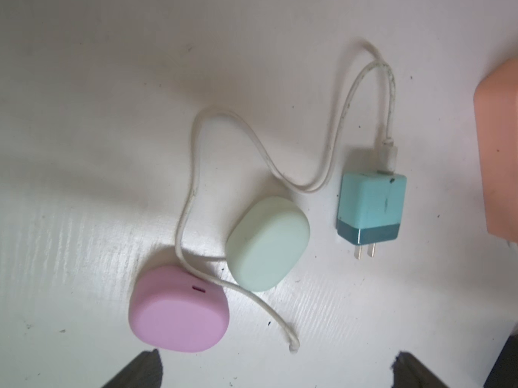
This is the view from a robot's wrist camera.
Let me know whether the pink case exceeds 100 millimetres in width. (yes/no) no
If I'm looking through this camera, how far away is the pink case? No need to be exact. Estimated at 142 millimetres.
